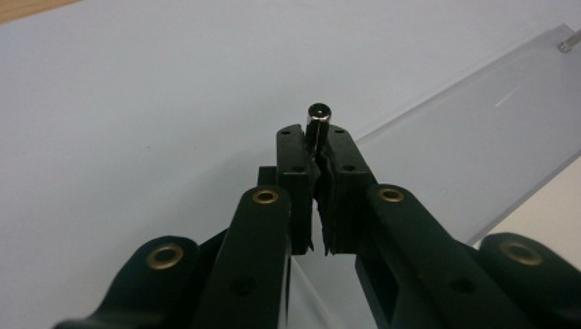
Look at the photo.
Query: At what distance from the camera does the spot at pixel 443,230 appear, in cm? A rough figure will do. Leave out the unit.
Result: 6
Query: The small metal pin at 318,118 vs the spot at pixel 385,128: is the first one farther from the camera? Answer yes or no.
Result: no
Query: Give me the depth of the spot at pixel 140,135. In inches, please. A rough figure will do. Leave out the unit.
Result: 6
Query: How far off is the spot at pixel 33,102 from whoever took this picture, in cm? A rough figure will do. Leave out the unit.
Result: 14
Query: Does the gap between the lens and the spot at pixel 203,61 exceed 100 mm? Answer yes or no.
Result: yes
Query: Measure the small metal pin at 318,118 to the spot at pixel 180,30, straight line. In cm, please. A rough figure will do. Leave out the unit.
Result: 12
